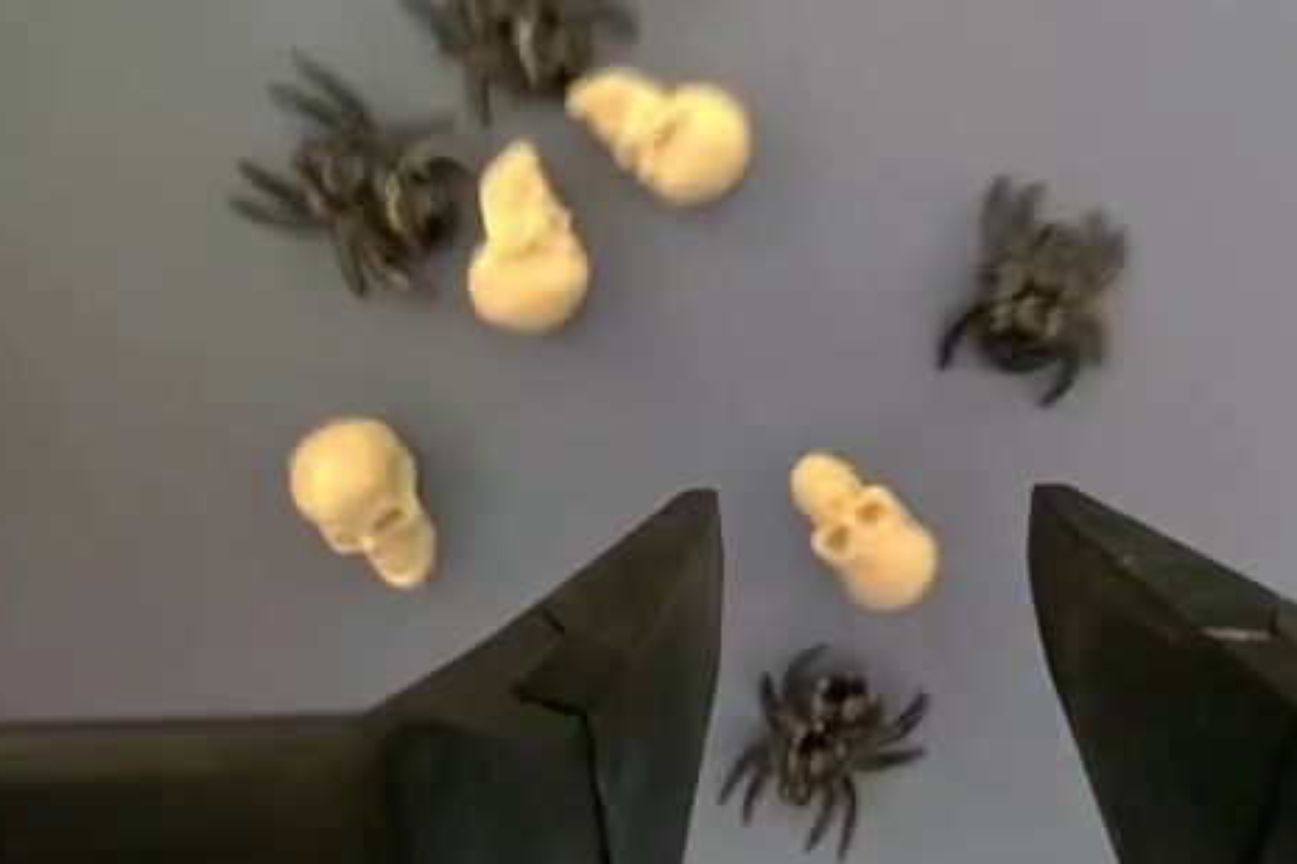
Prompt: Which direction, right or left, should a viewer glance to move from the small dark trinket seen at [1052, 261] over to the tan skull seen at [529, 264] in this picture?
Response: left

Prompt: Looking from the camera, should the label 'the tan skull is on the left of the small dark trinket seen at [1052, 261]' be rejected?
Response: no

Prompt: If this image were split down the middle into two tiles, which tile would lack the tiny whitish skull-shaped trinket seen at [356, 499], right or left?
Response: right

